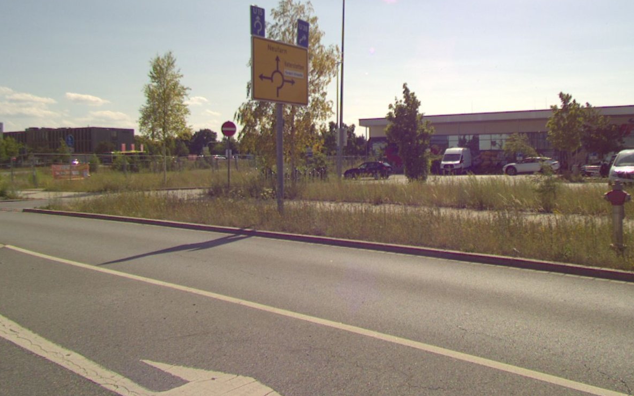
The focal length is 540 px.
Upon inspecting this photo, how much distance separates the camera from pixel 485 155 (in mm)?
61749

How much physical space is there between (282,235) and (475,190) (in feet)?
21.1

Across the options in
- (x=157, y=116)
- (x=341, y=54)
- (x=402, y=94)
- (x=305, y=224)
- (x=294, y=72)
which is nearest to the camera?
(x=305, y=224)

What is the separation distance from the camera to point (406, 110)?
23.8 metres

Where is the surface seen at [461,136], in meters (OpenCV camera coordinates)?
(17.23, -7.18, 63.01)

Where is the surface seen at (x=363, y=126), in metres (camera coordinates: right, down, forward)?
(5.69, -8.47, 64.67)

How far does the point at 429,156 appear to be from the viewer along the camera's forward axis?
78.4 feet

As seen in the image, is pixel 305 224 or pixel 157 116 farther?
pixel 157 116

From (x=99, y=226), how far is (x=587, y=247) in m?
10.3

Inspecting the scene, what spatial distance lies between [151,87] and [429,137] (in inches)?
558

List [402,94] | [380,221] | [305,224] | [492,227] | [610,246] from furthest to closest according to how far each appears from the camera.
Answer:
1. [402,94]
2. [305,224]
3. [380,221]
4. [492,227]
5. [610,246]

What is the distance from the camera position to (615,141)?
54707 mm

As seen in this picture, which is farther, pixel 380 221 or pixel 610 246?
pixel 380 221

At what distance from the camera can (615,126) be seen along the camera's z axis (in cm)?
5440

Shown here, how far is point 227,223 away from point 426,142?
1450 cm

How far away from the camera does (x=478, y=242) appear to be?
9.00 m

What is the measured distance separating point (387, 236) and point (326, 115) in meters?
11.9

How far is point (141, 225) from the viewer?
12788mm

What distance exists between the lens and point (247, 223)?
11793 millimetres

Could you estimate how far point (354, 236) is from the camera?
9.56m

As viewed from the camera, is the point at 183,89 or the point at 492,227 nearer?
the point at 492,227

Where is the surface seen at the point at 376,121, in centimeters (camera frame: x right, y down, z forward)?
(719, -894, 6372)

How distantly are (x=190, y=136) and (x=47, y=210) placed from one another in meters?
12.0
